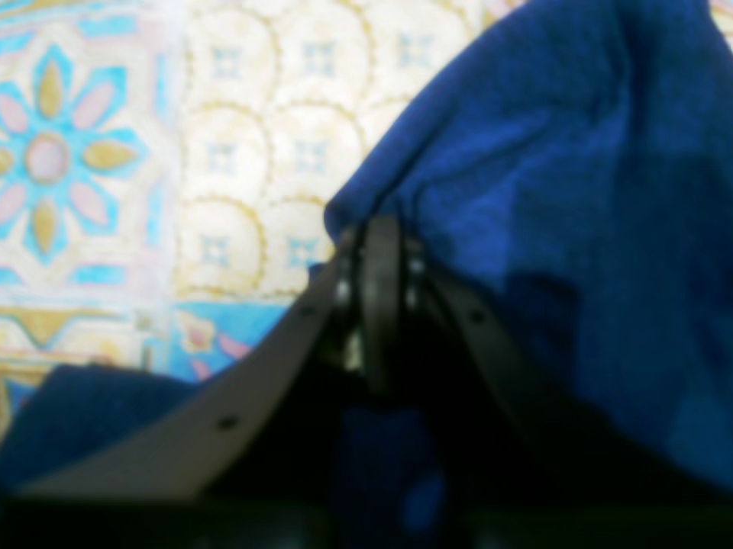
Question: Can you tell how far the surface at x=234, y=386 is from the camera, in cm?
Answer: 6.6 cm, roughly.

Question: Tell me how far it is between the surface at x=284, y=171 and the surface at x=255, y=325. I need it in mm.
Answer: About 50 mm.

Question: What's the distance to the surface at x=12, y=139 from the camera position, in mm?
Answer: I'd estimate 147 mm.

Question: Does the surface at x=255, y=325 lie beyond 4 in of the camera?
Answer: yes

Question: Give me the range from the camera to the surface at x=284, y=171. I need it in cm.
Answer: Roughly 13.3 cm from the viewpoint.

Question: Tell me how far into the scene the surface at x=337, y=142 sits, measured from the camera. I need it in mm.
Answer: About 129 mm from the camera.

